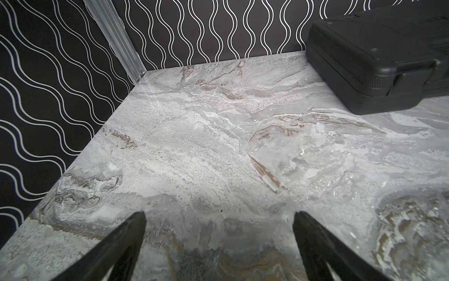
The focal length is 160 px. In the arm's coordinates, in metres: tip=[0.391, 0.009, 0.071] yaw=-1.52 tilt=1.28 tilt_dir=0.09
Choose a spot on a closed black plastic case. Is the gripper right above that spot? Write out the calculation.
Closed black plastic case: pixel (379, 53)
Where the gripper would land: (231, 248)
Error right in the image ≈ 0.187 m
Error up in the image ≈ 0.157 m
Image right, in the arm's axes = (cos(yaw), sin(yaw)) = (cos(-1.52), sin(-1.52)) = (0.051, -0.999)
Image up, in the arm's axes = (-sin(yaw), cos(yaw)) = (0.999, 0.051)
Move = error right × image right + error up × image up = 0.187 × (0.051, -0.999) + 0.157 × (0.999, 0.051) = (0.166, -0.179) m
Target = tip + move = (0.391, 0.009) + (0.166, -0.179) = (0.557, -0.170) m
Distance to move = √(0.166² + (-0.179)²) = 0.244 m
Lined up (within 0.02 m)? 0.244 ≥ 0.02, so no
